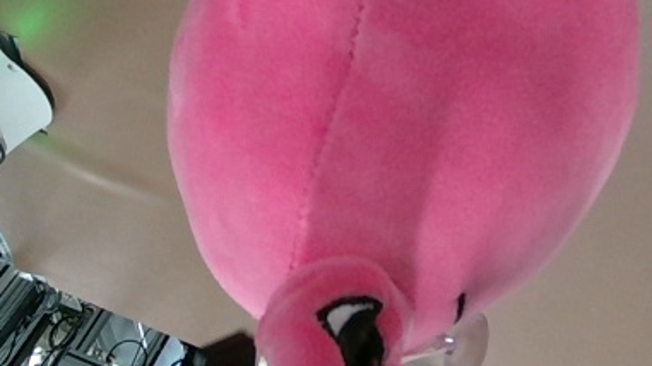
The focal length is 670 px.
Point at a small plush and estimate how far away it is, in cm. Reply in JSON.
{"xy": [403, 86], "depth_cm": 15.0}
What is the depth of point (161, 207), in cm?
100.3
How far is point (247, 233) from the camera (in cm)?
15.8
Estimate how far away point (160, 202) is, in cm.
99.1
